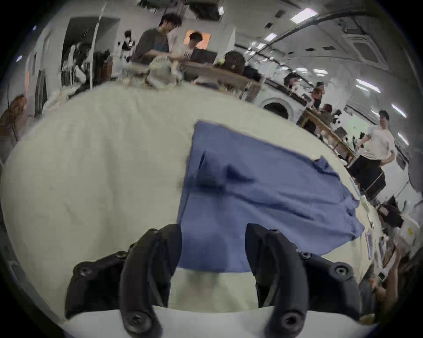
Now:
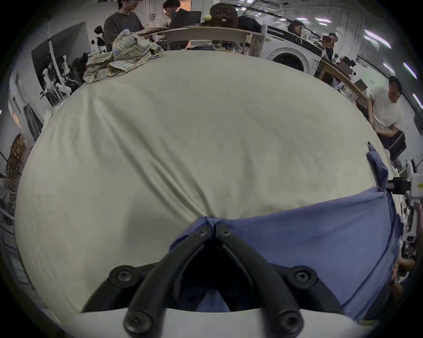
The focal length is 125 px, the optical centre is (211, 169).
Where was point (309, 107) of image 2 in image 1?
[277, 141]
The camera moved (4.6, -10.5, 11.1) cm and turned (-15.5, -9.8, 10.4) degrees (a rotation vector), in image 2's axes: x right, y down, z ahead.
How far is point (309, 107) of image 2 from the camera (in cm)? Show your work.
In image 1: (277, 141)
Lens distortion: too large to triangulate
Depth by eye ~ 20.3 cm
